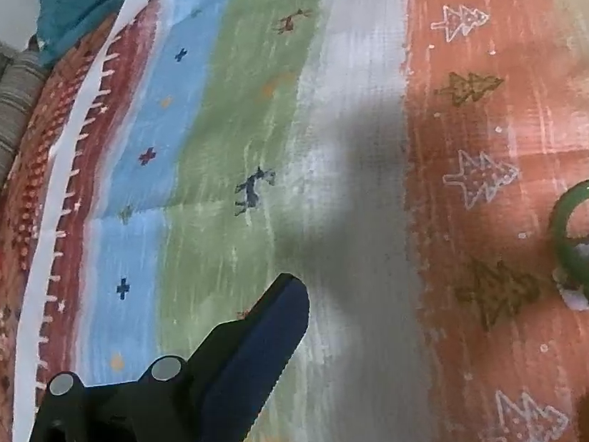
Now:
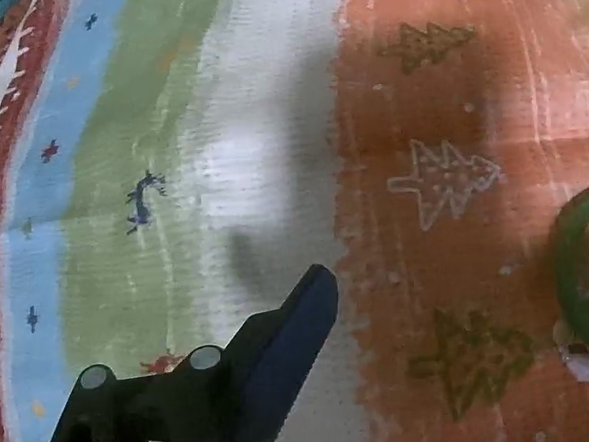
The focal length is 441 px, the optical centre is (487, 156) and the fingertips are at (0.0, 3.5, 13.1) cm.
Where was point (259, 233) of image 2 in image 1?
[348, 211]
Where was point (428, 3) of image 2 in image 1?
[469, 58]
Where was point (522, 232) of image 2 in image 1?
[532, 210]
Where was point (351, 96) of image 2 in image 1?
[417, 120]
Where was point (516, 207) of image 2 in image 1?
[529, 194]
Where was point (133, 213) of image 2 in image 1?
[242, 199]
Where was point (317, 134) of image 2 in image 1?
[393, 144]
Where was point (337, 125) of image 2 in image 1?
[409, 139]
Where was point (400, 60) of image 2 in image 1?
[451, 97]
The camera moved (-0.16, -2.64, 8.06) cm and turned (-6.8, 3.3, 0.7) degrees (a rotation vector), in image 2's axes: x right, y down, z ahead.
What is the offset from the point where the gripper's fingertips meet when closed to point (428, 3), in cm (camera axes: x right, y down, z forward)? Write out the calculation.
In image 1: (469, 58)
Lens distortion: too large to triangulate
Depth by eye: about 19.7 cm
Right of the camera: about -2.8 cm
Down from the camera: about -7.2 cm
From the fingertips = (right, down, depth) - fingertips = (-2.8, -7.2, 19.7) - (0.0, 3.5, 13.1) = (-2.8, -10.7, 6.6) cm
Would the fingertips close on that exact spot? no
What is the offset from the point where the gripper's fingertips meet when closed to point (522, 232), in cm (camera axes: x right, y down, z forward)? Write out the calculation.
In image 1: (532, 210)
Lens distortion: small
With the camera's turn undone = (532, 210) rotated by (6.8, -3.3, -0.7) degrees = (507, 157)
Parallax in y = 157 - 232 = -75 px
Pixels from centre = 157 - 156 = 1 px
Depth = (focal length * move down - pixels from centre * move ahead) / parallax = (441 * (-2.64) - 1 * 8.06) / (-75) = (-1164.24 - 8.06) / (-75) = -1172.3 / (-75) = 15.6 cm
Right of the camera = (x - centre x) * depth / focal length = (522 - 487) * 15.6 / 441 = 1.2 cm
Down from the camera = (y - centre y) * depth / focal length = (232 - 156) * 15.6 / 441 = 2.7 cm
From the fingertips = (right, down, depth) - fingertips = (1.2, 2.7, 15.6) - (0.0, 3.5, 13.1) = (1.2, -0.8, 2.5) cm
Would the fingertips close on that exact spot? no
